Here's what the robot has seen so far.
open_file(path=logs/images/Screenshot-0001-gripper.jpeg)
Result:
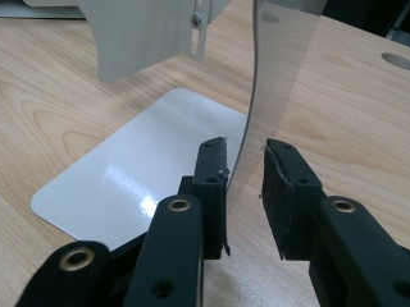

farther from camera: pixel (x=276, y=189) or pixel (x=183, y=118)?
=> Pixel (x=183, y=118).
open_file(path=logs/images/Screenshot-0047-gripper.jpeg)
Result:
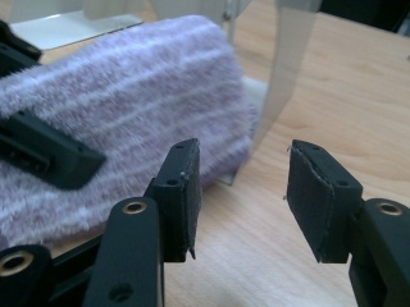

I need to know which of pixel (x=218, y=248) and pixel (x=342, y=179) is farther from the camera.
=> Pixel (x=218, y=248).
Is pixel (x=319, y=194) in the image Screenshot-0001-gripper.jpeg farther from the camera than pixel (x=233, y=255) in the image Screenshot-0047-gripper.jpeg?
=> No.
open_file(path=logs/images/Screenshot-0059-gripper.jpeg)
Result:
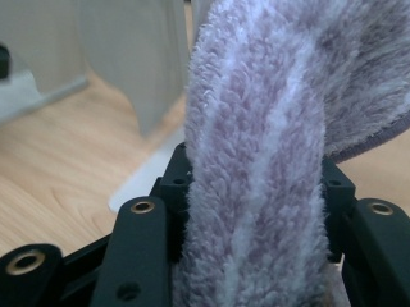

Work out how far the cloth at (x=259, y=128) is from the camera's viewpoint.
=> 6.6cm.
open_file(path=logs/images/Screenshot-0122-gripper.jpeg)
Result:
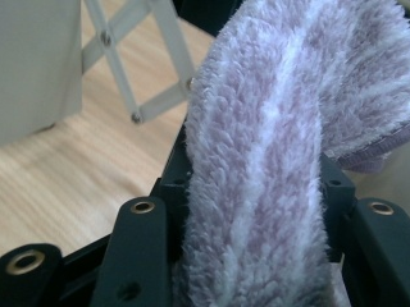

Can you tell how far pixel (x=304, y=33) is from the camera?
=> 7.8cm.
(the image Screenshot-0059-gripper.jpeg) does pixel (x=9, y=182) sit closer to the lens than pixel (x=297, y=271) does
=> No.
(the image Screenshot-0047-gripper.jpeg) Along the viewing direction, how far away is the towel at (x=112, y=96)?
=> 13.0cm.
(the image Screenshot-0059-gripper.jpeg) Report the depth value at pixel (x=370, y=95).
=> 9.0cm.
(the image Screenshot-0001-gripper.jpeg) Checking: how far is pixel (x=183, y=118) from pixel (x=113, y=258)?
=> 14.6cm.
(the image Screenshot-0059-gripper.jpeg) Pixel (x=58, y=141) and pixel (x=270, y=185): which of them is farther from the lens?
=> Pixel (x=58, y=141).
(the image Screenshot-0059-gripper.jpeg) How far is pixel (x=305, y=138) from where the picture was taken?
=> 6.7cm.
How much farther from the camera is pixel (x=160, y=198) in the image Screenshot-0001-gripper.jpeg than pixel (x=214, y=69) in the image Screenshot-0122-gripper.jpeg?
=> 7.3cm.
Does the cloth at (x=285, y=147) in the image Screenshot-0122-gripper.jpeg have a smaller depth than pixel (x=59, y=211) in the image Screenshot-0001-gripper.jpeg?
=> Yes.
